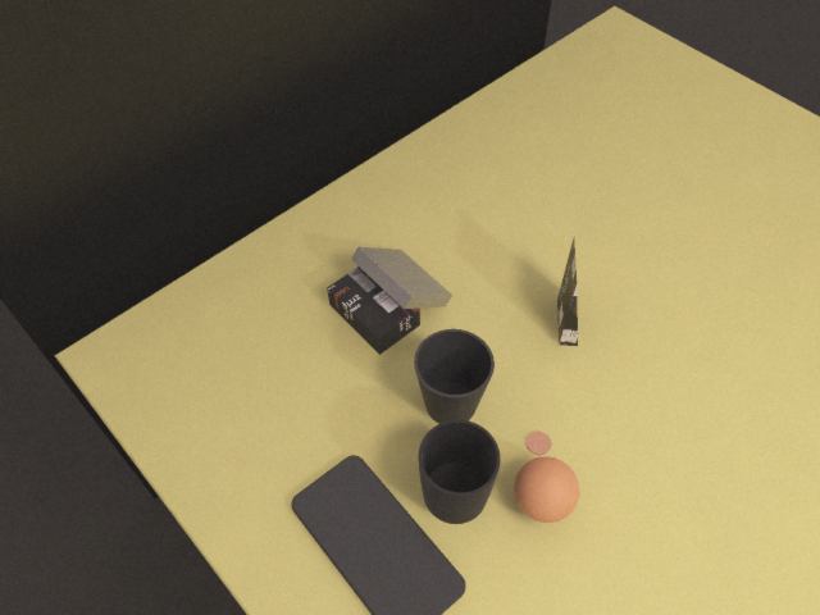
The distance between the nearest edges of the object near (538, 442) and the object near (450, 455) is 5 centimeters.
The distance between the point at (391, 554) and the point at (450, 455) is 10 centimeters.
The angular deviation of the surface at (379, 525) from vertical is 90°.
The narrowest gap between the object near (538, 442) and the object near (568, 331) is 10 centimeters.
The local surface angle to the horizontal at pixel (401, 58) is 90°.
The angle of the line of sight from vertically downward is 35°.
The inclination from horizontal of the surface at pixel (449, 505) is 87°.
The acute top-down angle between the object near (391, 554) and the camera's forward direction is 39°.
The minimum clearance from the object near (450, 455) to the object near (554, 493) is 2 centimeters.
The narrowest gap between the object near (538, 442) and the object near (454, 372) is 5 centimeters.
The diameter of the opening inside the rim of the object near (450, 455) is 6 centimeters.
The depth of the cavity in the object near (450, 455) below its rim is 7 centimeters.
